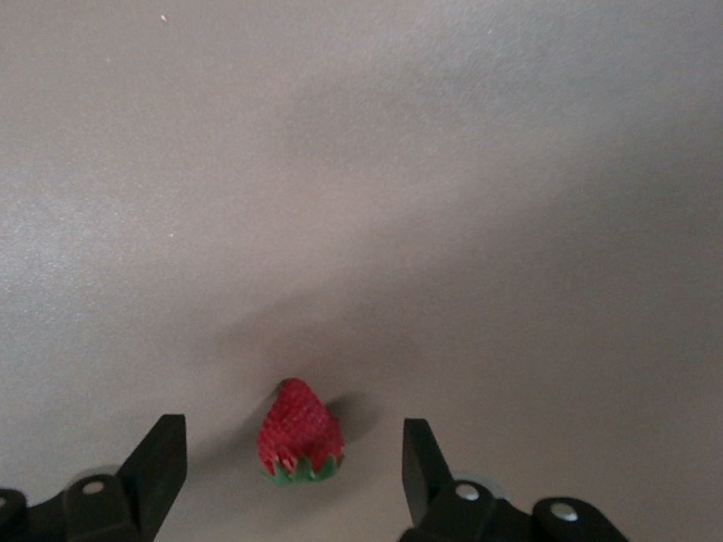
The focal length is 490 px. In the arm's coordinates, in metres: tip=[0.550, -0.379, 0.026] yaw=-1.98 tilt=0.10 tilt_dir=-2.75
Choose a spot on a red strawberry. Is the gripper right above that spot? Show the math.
Red strawberry: at (299, 440)
Going straight down, the gripper lands at: (293, 442)
Gap right in the image ≈ 0.002 m
Gap up in the image ≈ 0.000 m
Image right, in the arm's axes = (cos(yaw), sin(yaw)) = (cos(-1.98), sin(-1.98)) = (-0.398, -0.917)
Image up, in the arm's axes = (-sin(yaw), cos(yaw)) = (0.917, -0.398)
Move = gap right × image right + gap up × image up = 0.002 × (-0.398, -0.917) + 0.000 × (0.917, -0.398) = (-0.001, -0.002) m
Goal = tip + move = (0.550, -0.379) + (-0.001, -0.002) = (0.549, -0.381) m
Length of the move = √((-0.001)² + (-0.002)²) = 0.002 m
Lined up (within 0.02 m)? 0.002 < 0.02, so yes
